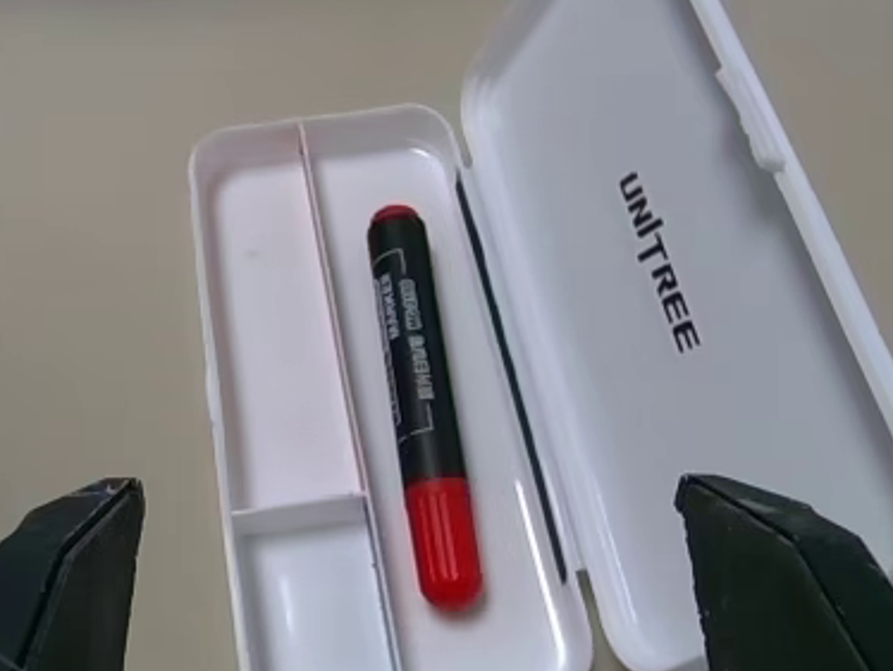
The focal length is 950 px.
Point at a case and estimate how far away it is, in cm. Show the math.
Pixel: (657, 321)
Endpoints: (219, 483), (817, 206)
Apparent size = √((817 - 219)² + (483 - 206)²) = 659 px
Real size ≈ 15.7 cm
Distance from the camera = focal length · real size / apparent size = 950 · 15.7 / 659 = 22.6 cm
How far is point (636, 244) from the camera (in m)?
0.238
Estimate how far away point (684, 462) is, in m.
0.219
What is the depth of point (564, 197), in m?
0.265
